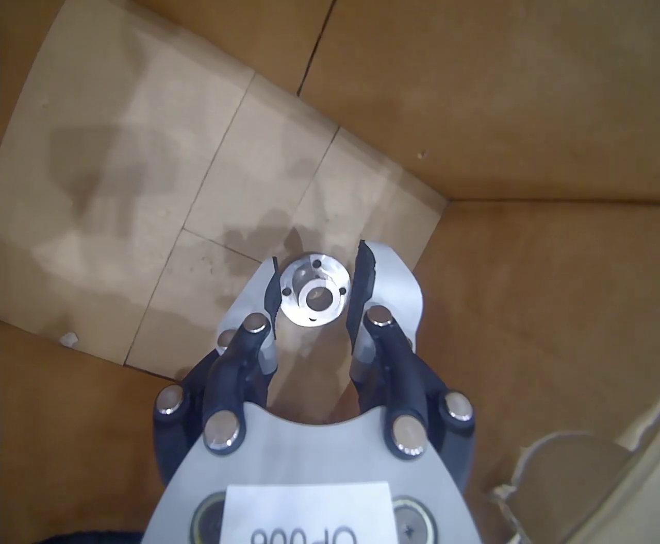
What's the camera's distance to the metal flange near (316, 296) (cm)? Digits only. 17.7
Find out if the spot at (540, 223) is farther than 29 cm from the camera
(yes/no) No.
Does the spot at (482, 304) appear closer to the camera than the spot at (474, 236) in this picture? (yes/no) Yes.
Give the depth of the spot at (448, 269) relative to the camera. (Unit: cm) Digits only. 17.3
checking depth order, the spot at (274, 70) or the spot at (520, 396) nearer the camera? spot at (520, 396)
